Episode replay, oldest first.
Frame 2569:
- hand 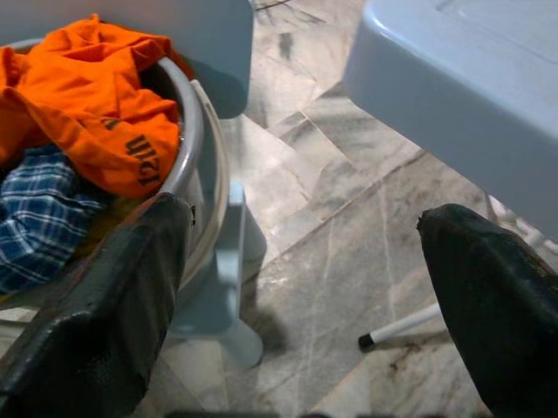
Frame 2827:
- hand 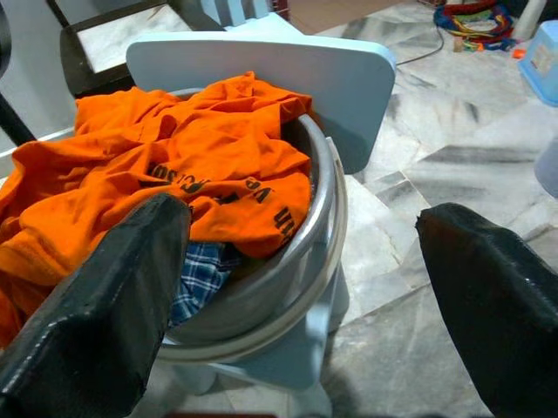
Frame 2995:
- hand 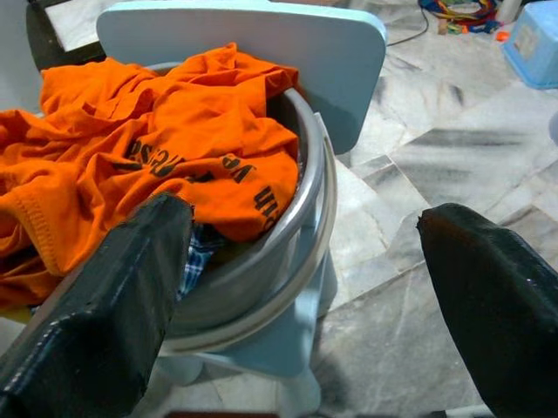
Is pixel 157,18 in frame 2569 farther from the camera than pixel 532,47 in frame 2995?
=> no
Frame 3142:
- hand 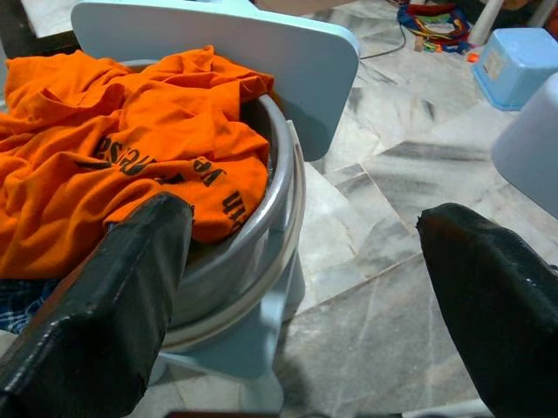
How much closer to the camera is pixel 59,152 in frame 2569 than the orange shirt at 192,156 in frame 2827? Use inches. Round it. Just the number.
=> 2
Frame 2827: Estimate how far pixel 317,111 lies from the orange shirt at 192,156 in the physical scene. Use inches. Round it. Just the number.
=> 9
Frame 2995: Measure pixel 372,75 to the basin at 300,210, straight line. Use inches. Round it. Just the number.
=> 9
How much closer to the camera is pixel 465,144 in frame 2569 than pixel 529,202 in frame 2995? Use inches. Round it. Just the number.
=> 32
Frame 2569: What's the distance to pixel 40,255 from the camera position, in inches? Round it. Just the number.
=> 9
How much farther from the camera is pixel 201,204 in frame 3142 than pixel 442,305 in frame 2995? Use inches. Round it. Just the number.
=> 7
